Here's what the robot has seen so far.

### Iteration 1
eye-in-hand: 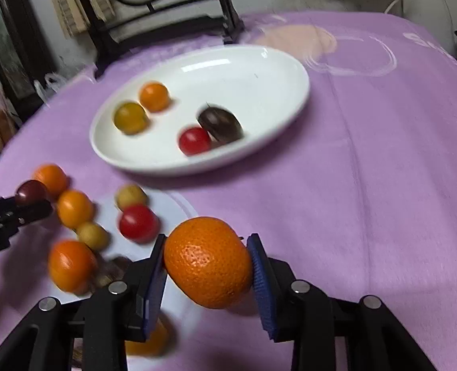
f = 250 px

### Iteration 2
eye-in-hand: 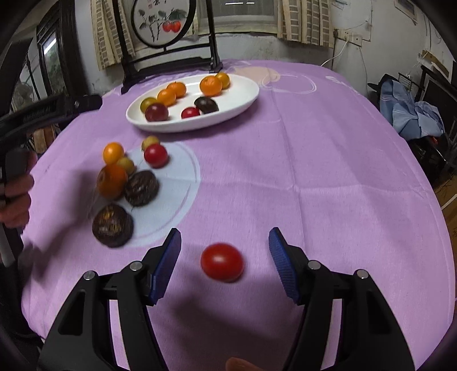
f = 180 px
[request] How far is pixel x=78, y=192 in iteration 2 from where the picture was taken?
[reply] 7.7 inches
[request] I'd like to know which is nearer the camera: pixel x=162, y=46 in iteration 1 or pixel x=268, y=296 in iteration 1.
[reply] pixel x=268, y=296 in iteration 1
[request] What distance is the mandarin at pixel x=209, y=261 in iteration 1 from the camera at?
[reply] 3.6 inches
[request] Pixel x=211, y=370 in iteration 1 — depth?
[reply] 4.5 inches
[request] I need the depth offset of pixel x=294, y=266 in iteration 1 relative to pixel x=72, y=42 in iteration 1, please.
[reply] -37.8 inches
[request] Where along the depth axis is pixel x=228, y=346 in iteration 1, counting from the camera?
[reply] 4.8 inches
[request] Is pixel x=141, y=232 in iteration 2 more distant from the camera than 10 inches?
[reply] no
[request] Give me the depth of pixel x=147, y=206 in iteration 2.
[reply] 6.9 inches
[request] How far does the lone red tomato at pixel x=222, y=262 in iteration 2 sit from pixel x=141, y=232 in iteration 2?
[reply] 3.7 inches
